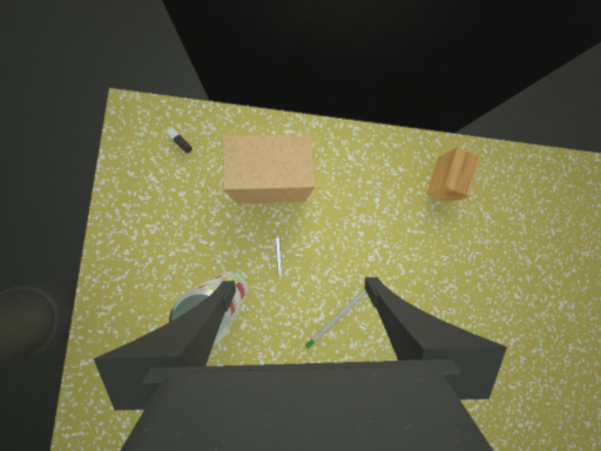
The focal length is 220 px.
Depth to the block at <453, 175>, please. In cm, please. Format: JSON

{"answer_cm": 33.0}

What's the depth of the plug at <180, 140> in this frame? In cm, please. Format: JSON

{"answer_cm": 32.0}

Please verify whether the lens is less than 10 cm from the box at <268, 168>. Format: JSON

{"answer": false}

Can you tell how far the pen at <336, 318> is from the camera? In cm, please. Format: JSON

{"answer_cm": 33.0}

